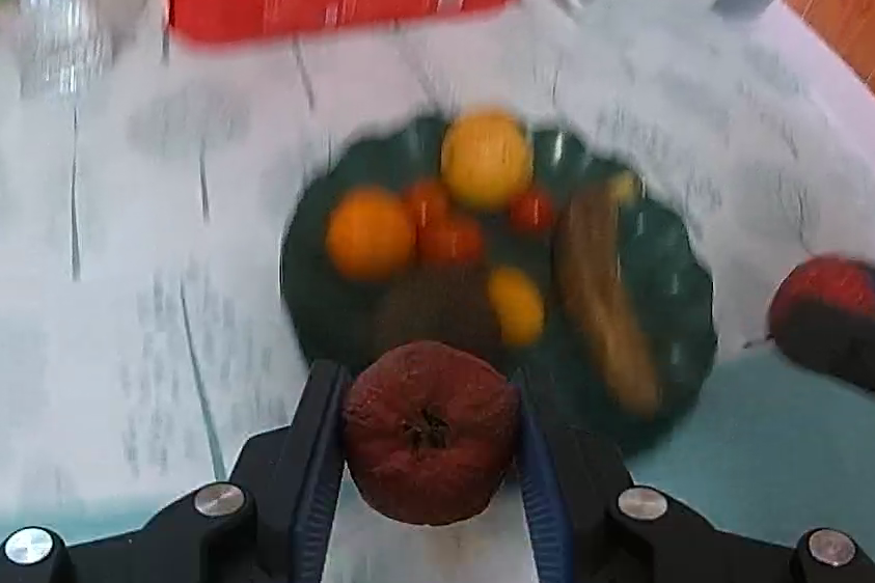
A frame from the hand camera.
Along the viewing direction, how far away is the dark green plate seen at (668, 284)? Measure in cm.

35.4 cm

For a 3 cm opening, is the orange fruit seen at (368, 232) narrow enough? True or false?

false

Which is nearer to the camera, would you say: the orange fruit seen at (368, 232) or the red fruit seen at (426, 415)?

the red fruit

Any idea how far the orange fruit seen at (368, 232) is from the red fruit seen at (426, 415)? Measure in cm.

22.1 cm

